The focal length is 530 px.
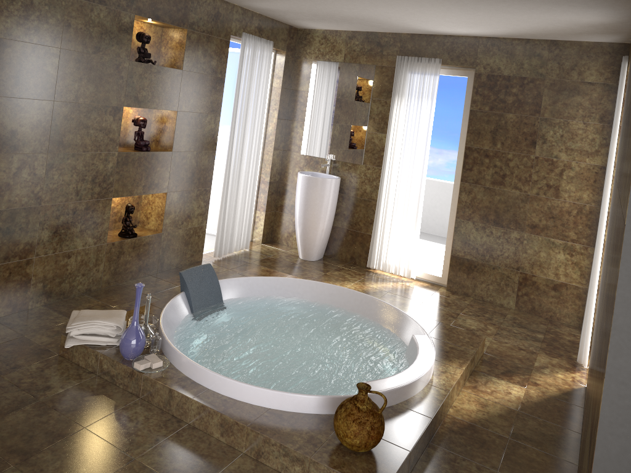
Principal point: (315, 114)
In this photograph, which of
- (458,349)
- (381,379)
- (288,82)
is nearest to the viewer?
(381,379)

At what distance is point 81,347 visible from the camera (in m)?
2.99

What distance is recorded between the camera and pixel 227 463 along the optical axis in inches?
92.4

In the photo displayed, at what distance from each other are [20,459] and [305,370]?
1470 millimetres

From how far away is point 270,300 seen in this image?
409 cm

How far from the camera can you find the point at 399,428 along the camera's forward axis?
2.57 metres

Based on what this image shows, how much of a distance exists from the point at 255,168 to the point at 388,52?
1869 millimetres

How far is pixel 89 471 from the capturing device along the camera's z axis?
2.19m

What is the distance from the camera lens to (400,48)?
556cm

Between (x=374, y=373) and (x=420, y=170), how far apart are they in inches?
98.8

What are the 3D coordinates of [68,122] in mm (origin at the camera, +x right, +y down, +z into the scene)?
(-1721, 61, 3714)

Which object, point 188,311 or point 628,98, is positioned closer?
point 628,98

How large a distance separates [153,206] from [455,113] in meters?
16.9

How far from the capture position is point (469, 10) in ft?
13.4

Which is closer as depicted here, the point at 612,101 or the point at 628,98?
the point at 628,98

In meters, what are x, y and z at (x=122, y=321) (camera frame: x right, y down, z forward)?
(-1.12, 1.20, 3.10)

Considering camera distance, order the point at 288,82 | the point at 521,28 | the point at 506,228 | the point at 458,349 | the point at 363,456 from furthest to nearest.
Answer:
1. the point at 288,82
2. the point at 506,228
3. the point at 521,28
4. the point at 458,349
5. the point at 363,456

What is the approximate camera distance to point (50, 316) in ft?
11.7

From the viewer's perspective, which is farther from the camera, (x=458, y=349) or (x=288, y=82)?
(x=288, y=82)

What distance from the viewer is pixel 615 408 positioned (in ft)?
3.99

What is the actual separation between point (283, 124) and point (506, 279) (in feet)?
9.29

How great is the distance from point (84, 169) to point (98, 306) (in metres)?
0.98

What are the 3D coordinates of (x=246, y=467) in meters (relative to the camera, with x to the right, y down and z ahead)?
(-0.30, 1.55, 2.33)
